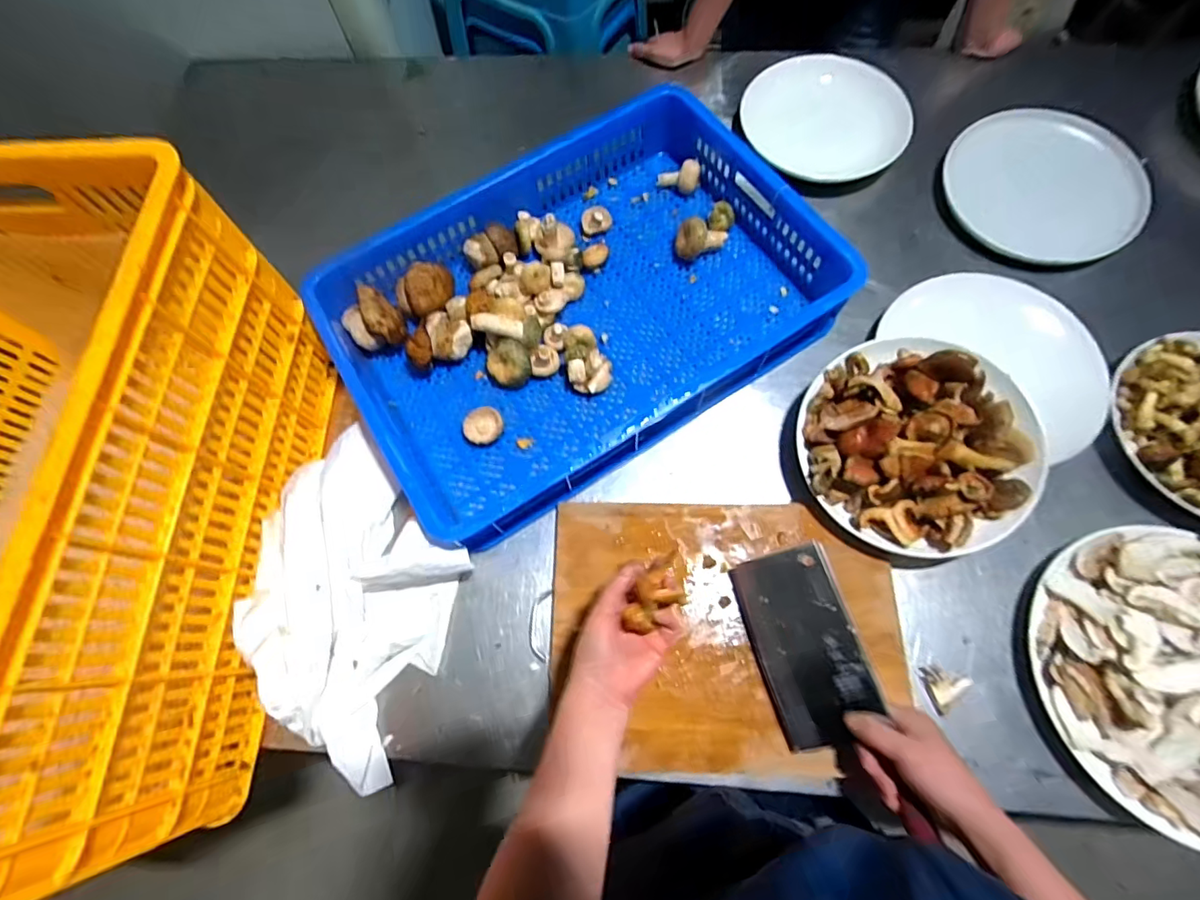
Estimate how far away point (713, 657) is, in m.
0.56
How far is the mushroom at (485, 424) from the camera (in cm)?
66.9
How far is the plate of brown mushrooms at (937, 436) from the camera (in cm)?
59.0
